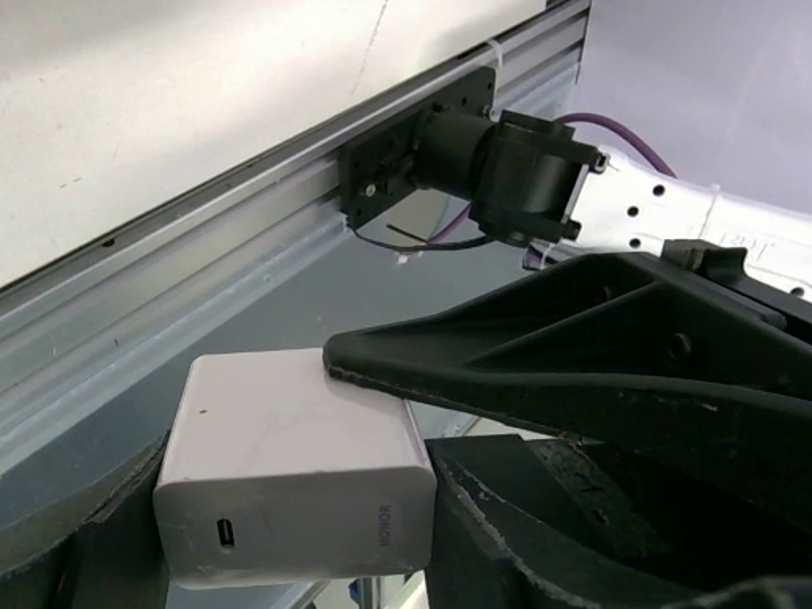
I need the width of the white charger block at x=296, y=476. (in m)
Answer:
0.051 m, roughly.
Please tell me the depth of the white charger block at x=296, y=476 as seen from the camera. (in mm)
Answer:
Estimated at 115 mm.
